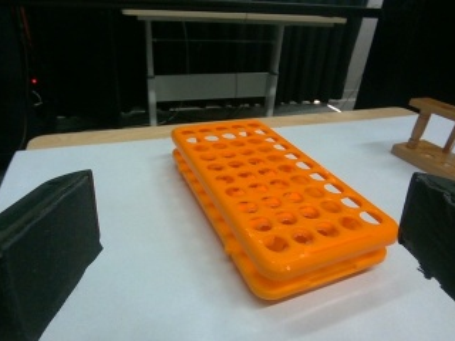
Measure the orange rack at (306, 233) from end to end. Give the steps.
Real size ~ 21.8 cm
Opposite edges: (176, 145), (349, 275)
Size in the image = sqrt((349 - 176)**2 + (275 - 145)**2) = 216 px
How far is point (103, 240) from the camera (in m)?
0.278
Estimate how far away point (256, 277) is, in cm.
22.3
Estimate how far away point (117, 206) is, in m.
0.322
